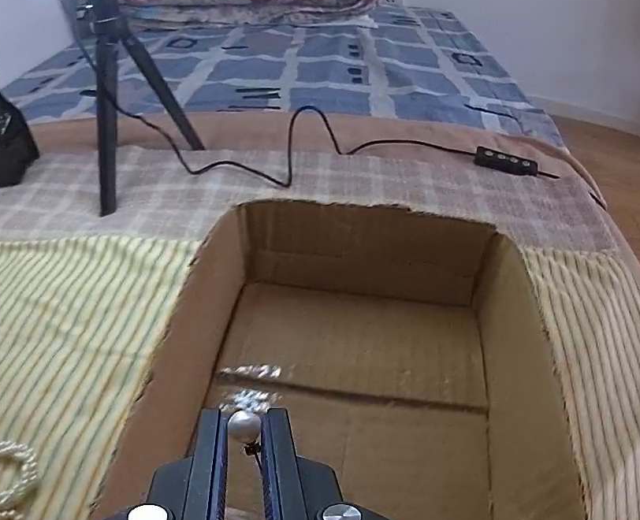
[request] Which has the larger depth value, pixel [437, 218] or the tripod near [104, 121]?
[reply] The tripod near [104, 121].
[request] How far away does the box near [530, 295] sit from the point where this was shot?
[reply] About 23.4 centimeters.
[request] What is the Euclidean distance between pixel [437, 218] and the box near [530, 295]?
[reply] About 7.2 centimeters.
[request] Tell me whether pixel [612, 190] is closer to the camera than pixel [24, 384]. Answer yes or no.
[reply] No.
[request] dist the tripod near [104, 121] to pixel [298, 27]?
[reply] About 75.5 centimeters.
[request] distance pixel [504, 247] and pixel [75, 105]
[reply] About 62.1 centimeters.
[request] How much distance lies between pixel [579, 366] and pixel [612, 190], point to point?
[reply] About 113.5 centimeters.
